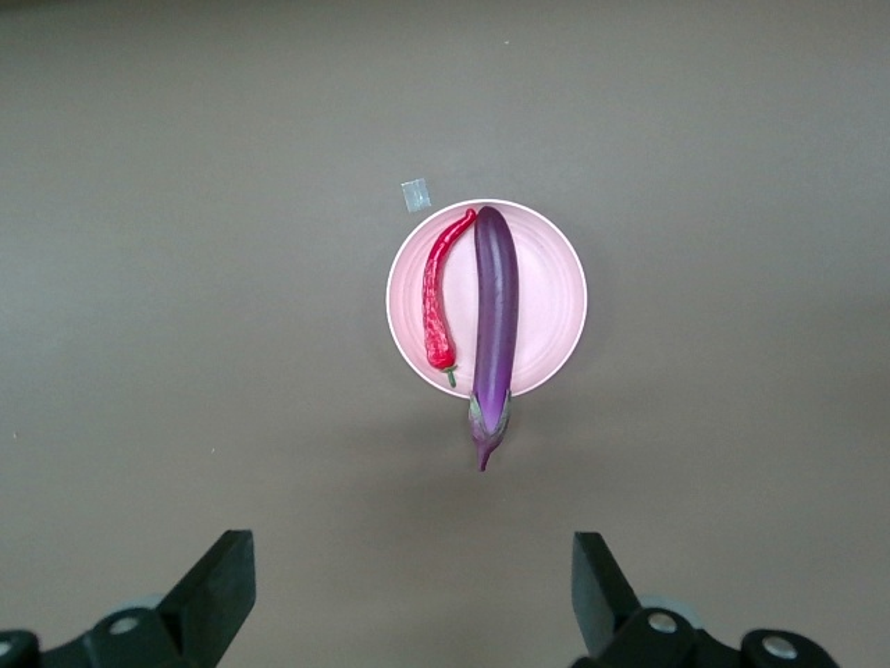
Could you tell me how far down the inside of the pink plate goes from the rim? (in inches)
0.9 inches

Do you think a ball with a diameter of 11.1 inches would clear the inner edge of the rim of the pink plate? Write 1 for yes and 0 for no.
0

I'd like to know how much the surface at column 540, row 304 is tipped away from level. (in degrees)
6°

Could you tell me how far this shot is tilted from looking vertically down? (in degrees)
5°

